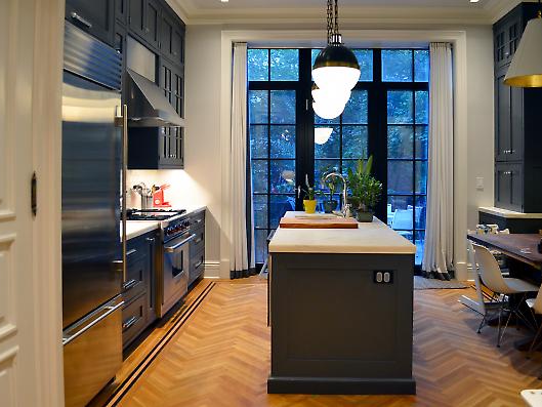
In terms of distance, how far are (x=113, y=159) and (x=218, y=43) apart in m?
3.90

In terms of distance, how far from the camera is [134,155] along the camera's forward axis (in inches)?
200

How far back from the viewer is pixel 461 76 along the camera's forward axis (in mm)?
6328

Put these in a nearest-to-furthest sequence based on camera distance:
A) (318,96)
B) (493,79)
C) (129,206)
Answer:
(318,96), (129,206), (493,79)

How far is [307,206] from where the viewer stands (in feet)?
17.2

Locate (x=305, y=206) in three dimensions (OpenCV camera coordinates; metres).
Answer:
(0.35, 0.03, 5.27)

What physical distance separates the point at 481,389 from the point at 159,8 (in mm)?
4481

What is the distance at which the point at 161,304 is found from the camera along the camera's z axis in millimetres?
4373

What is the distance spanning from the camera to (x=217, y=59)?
6.50 m

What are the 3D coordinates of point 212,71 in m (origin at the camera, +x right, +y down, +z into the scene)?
(-0.72, -1.63, 6.51)

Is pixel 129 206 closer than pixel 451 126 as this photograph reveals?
Yes

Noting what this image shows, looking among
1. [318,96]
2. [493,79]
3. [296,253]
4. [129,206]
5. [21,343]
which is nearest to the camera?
[21,343]

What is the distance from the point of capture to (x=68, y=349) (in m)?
2.47

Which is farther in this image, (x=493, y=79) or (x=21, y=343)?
(x=493, y=79)

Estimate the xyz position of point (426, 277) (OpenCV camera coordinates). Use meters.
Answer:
(1.94, 0.92, 6.56)

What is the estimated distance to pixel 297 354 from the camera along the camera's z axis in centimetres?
314

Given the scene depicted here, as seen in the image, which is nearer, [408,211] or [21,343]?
[21,343]

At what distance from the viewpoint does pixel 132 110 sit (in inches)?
170

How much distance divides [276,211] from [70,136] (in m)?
4.46

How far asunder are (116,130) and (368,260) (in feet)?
5.44

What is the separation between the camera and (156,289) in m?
4.33

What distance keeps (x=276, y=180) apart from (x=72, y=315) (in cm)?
445

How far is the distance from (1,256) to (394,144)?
5729mm
